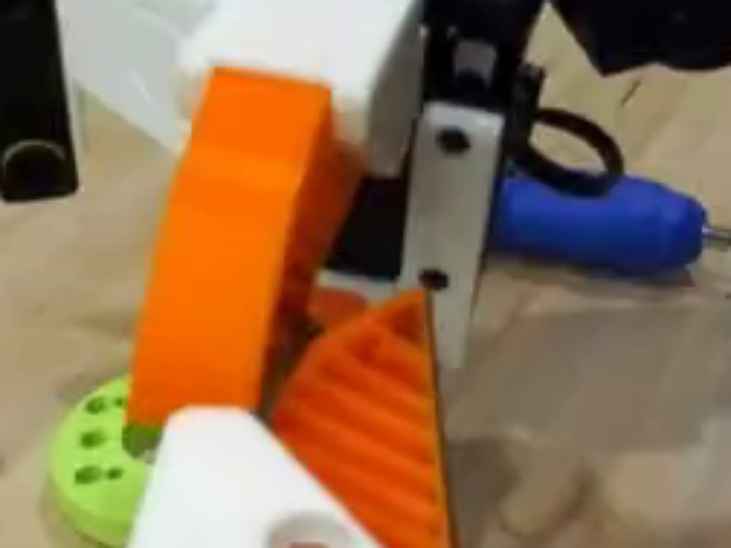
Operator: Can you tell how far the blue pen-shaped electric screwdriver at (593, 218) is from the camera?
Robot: About 19.1 inches.
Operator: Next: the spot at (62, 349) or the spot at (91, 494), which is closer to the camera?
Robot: The spot at (91, 494).
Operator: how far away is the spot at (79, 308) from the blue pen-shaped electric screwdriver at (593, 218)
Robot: About 9.6 inches.
